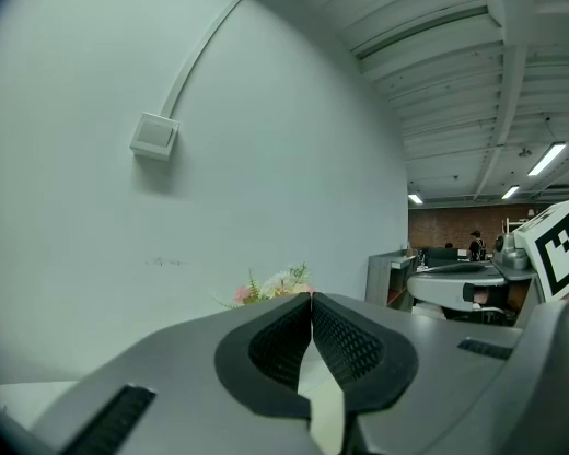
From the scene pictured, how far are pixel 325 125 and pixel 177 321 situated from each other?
2.821 feet

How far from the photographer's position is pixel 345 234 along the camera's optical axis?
0.733m

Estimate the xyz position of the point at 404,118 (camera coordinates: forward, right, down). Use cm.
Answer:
(135.7, 135.9, -125.3)

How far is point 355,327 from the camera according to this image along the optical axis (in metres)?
0.066

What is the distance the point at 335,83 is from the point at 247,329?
106.4 cm

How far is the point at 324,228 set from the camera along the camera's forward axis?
647 millimetres

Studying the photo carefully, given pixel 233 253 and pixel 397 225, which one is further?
pixel 397 225

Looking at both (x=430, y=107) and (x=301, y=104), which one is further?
(x=430, y=107)

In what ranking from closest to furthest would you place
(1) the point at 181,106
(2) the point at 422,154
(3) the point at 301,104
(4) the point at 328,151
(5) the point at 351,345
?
1. (5) the point at 351,345
2. (1) the point at 181,106
3. (3) the point at 301,104
4. (4) the point at 328,151
5. (2) the point at 422,154

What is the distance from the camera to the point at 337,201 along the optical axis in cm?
69.4

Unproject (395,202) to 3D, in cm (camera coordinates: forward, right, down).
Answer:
(117.1, 91.6, -19.2)

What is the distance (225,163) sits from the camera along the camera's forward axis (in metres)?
0.412

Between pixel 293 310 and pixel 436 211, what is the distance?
5.129m

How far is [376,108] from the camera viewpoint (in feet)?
3.292

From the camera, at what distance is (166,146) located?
29.3cm

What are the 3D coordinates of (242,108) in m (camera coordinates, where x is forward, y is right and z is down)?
(0.419, -0.136, -0.347)

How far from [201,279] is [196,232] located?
0.381 feet

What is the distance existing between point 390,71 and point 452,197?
4.052 metres

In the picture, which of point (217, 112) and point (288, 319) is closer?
point (288, 319)

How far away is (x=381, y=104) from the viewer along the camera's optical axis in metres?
1.075

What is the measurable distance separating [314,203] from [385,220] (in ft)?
2.427

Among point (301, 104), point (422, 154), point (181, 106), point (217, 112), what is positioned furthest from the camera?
point (422, 154)

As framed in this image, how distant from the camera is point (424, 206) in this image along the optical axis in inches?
131.39
